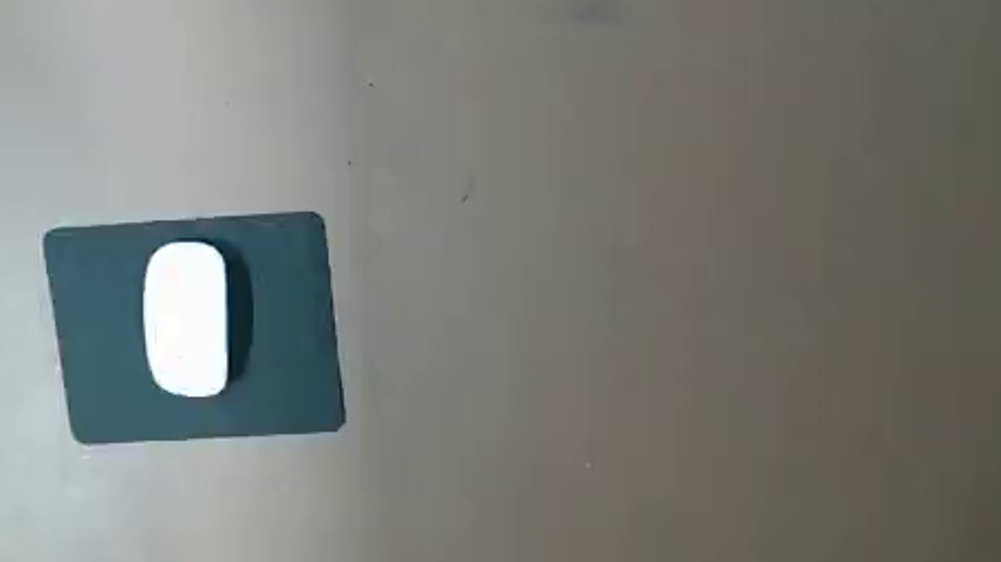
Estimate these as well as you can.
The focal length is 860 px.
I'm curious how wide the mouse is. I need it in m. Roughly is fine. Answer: about 0.06 m
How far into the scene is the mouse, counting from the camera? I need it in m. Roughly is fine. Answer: about 0.61 m
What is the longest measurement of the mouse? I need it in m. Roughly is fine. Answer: about 0.11 m
